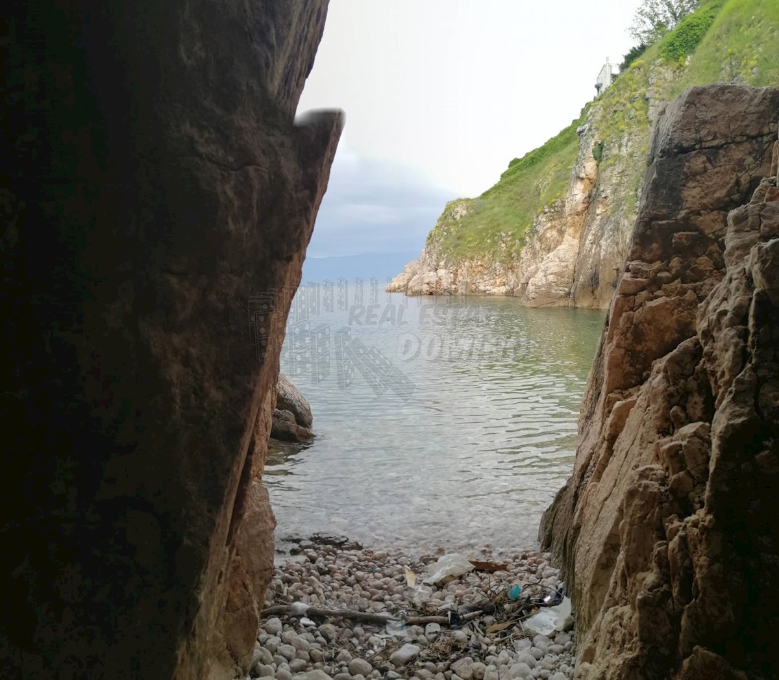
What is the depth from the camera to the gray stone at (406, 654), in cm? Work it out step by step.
Edges: (393, 664), (418, 645)
Real size across the view ≈ 21.7 cm
Apparent size = √((418 − 393)² + (664 − 645)²) = 31 px
Focal length ≈ 640 px
Distance = focal length × real size ÷ apparent size = 640 × 21.7 ÷ 31 = 448.0 cm
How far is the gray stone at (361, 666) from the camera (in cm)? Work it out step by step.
Edges: (347, 667), (372, 667)
Real size across the view ≈ 16.7 cm
Apparent size = 372 − 347 = 25 px
Distance = focal length × real size ÷ apparent size = 640 × 16.7 ÷ 25 = 427.5 cm
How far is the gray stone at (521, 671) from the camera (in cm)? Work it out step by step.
Edges: (509, 670), (531, 670)
Real size across the view ≈ 14.3 cm
Apparent size = 531 − 509 = 22 px
Distance = focal length × real size ÷ apparent size = 640 × 14.3 ÷ 22 = 416.0 cm
